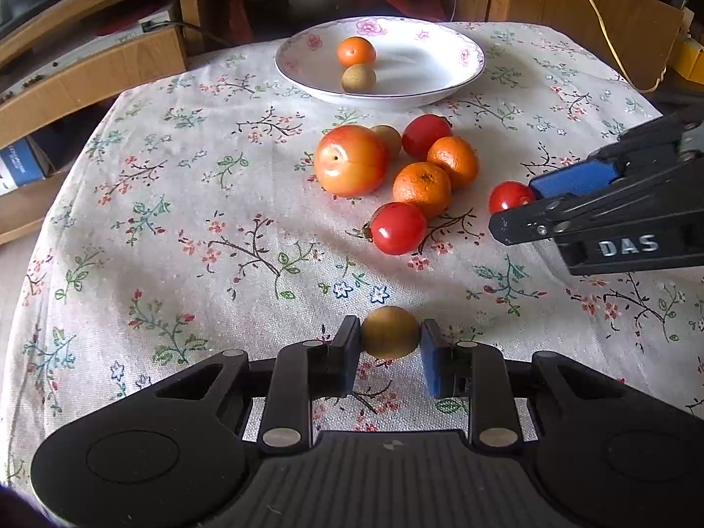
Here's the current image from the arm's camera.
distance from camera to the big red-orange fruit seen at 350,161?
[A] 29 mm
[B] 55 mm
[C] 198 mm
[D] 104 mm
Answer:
C
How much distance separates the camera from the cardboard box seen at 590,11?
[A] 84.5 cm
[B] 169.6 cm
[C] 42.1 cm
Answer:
C
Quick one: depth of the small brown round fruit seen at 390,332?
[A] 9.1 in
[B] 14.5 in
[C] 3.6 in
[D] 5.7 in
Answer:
D
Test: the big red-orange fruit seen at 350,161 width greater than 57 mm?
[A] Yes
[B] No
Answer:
B
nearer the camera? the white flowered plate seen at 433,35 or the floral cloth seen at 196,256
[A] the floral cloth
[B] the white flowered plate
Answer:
A
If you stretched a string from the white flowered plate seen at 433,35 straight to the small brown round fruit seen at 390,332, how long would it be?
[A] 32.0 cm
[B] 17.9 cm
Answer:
A
